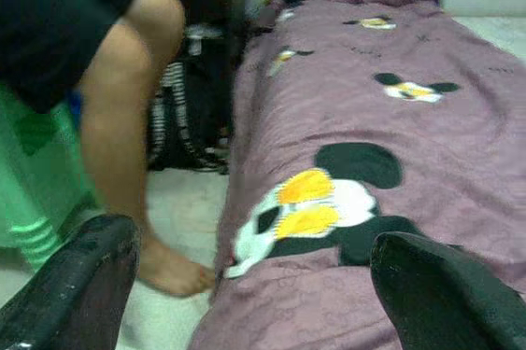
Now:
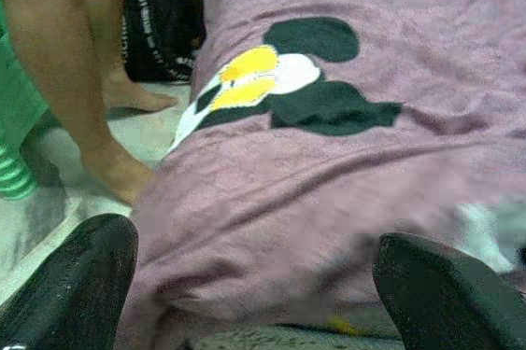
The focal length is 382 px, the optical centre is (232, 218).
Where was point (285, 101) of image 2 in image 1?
[352, 235]
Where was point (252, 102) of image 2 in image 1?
[319, 233]
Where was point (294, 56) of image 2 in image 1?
[348, 183]
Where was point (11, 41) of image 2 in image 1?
[74, 145]
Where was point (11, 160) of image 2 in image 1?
[50, 243]
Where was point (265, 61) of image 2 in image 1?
[321, 186]
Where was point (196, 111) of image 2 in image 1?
[257, 231]
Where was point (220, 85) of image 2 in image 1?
[279, 207]
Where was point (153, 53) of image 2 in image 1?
[186, 144]
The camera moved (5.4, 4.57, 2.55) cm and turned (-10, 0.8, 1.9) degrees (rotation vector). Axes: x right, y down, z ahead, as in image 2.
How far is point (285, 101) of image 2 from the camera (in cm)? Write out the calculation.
In image 1: (352, 235)
Lens distortion: small
With the camera's turn undone = (352, 235) rotated by (10, -0.8, -1.9) degrees = (347, 164)
Shift in y = 164 - 101 = 63 px
Pixels from centre = 164 - 218 = -54 px
Depth = (focal length * move down - pixels from centre * move ahead) / shift = (382 * 4.57 - (-54) * 2.55) / 63 = (1745.74 - (-137.7)) / 63 = 1883.44 / 63 = 29.9 cm
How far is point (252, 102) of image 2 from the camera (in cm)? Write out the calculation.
In image 1: (319, 233)
Lens distortion: small
With the camera's turn undone = (319, 233) rotated by (10, -0.8, -1.9) degrees = (313, 163)
Shift in x = 313 - 252 = 61 px
Pixels from centre = 313 - 232 = 81 px
Depth = (focal length * move right - pixels from centre * move ahead) / shift = (382 * 5.4 - 81 * 2.55) / 61 = (2062.8 - 206.55) / 61 = 1856.25 / 61 = 30.4 cm
